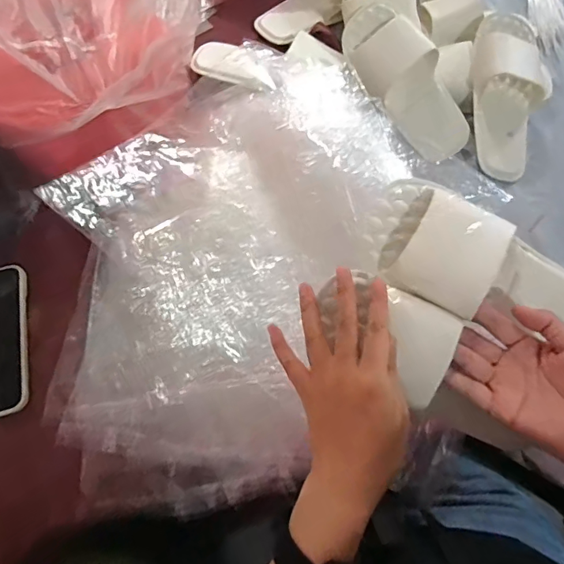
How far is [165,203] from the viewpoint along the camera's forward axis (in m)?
0.43

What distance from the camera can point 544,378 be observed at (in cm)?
33.2

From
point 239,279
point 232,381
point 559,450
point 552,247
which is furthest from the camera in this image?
point 552,247

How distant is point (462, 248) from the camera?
35.3cm

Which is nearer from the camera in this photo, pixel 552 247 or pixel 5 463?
pixel 5 463

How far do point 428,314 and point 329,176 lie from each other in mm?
187

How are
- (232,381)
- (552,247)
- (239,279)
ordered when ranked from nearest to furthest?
1. (232,381)
2. (239,279)
3. (552,247)

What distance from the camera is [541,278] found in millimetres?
384

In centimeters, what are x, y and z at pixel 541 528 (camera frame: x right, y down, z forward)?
(25.6, 23.7, 45.0)

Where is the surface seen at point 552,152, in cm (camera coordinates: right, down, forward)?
(37.5, -18.0, 56.8)

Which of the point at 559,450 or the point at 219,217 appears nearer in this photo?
the point at 559,450

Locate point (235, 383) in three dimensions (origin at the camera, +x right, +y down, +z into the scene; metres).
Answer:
(-0.039, 0.087, 0.413)

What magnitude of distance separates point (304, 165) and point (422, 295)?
0.20 metres

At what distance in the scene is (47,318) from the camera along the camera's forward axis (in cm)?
53.1

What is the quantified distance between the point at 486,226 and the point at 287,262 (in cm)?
19.7

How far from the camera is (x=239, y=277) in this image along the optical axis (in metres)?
0.46

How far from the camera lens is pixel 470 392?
34.2 cm

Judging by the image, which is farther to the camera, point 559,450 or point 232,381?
point 232,381

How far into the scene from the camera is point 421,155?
0.59m

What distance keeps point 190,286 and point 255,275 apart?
65 mm

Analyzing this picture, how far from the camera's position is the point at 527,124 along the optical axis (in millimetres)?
575

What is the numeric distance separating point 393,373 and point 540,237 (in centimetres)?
34.7

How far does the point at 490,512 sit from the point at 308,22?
67.3 cm
